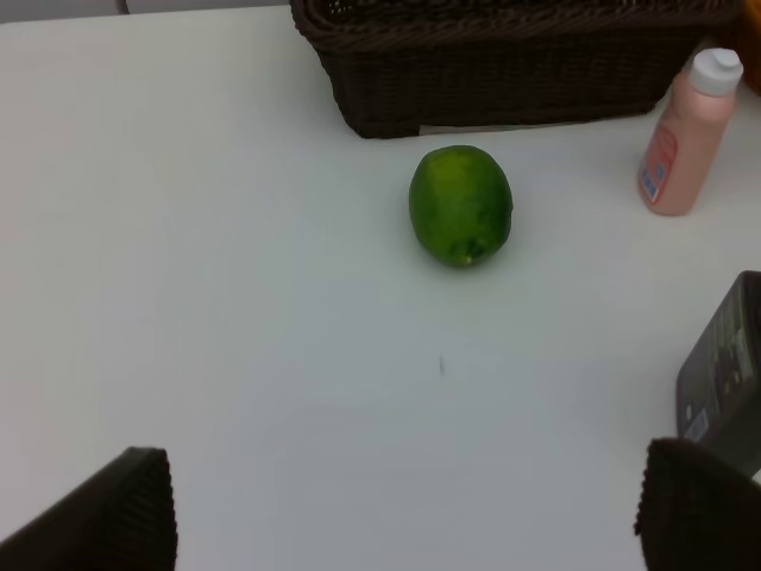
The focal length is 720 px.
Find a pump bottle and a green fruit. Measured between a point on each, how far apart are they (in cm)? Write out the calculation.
Pump bottle: at (724, 380), depth ≈ 32.4 cm
Green fruit: at (461, 205), depth ≈ 41.8 cm
Gap in the image plane ≈ 13.7 cm
Depth gap = 41.8 − 32.4 = 9.4 cm
Straight-line distance = √(gap in the image plane² + depth gap²) = √(13.7² + 9.4²) = 16.6 cm
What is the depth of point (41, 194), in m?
0.50
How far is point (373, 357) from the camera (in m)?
0.41
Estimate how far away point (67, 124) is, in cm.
55.0
